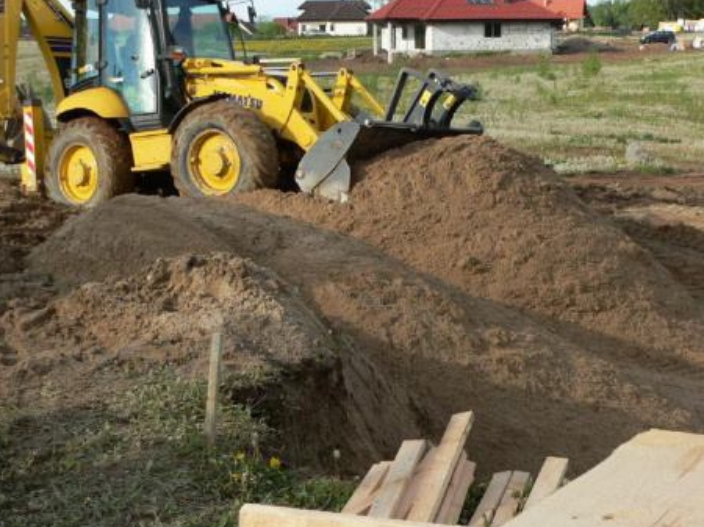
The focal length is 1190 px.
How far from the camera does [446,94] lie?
11721mm

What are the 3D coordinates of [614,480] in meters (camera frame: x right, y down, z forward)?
(0.52, 0.43, 2.35)

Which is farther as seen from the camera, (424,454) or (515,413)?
(515,413)

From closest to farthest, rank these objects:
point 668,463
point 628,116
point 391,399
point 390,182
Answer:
1. point 668,463
2. point 391,399
3. point 390,182
4. point 628,116

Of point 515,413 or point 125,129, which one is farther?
point 125,129

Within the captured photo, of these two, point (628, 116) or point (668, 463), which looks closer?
point (668, 463)

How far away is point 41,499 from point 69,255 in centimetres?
466

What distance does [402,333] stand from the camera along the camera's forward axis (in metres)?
7.85

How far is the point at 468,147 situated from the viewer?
1062 centimetres

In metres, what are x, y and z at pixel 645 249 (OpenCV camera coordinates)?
(2.72, -0.13, 10.96)

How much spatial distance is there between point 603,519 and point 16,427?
3579 millimetres

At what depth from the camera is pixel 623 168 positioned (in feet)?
64.2

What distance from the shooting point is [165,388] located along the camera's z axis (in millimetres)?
5463

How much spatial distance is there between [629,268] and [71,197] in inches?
263

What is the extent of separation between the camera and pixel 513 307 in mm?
9604

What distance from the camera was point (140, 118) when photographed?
1304 centimetres

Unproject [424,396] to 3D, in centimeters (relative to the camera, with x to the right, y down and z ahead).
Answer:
(45, 83, 743)

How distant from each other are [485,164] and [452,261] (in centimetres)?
103

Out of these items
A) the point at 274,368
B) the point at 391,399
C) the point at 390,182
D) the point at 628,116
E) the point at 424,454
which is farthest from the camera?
the point at 628,116

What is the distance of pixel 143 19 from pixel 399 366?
6721mm

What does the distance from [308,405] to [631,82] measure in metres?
37.8

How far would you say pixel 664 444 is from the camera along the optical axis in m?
2.58

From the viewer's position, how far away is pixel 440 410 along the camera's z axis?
7327mm
